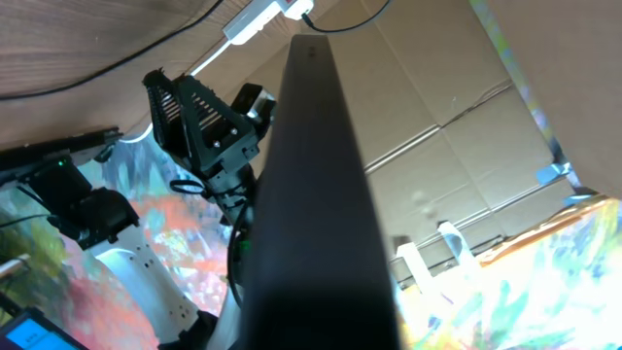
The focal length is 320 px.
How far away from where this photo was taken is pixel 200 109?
292 mm

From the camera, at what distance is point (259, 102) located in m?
0.36

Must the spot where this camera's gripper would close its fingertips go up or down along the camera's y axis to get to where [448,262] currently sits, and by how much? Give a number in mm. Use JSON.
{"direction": "down", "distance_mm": 252}

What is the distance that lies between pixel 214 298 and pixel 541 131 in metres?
1.25

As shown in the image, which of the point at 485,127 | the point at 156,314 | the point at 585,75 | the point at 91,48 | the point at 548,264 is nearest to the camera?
the point at 91,48

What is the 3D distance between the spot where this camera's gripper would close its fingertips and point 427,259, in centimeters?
104.5

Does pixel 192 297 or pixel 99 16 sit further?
pixel 192 297

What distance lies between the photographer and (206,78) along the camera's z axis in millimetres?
694

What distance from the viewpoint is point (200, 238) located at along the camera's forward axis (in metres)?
1.17

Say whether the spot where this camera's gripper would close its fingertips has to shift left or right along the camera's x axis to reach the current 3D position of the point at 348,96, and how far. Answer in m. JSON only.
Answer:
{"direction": "right", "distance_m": 0.106}

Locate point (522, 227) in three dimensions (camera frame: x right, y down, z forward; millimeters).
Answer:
(633, 158, 943)

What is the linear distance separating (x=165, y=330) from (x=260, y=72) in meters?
0.70

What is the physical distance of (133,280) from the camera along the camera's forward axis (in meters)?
0.48

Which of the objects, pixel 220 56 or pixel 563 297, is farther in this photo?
pixel 563 297

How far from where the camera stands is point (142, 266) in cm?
48.4

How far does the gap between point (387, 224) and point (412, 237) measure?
9.4 cm

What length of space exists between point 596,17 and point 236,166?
0.59 metres

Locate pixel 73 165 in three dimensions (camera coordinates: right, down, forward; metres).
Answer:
(-0.368, -0.015, 0.483)

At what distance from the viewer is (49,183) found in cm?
45.0

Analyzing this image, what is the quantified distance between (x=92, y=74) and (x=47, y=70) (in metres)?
0.07

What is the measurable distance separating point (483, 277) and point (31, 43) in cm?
118.6

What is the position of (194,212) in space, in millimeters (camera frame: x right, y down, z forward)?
(-422, 133, 1138)

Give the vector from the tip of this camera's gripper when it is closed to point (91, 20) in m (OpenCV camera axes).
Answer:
(-0.215, -0.185, 0.211)

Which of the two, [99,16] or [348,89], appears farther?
[348,89]

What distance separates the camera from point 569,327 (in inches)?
39.45

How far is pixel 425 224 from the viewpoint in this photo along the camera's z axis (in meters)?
1.00

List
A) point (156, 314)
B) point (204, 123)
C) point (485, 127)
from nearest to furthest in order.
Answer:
point (204, 123), point (156, 314), point (485, 127)
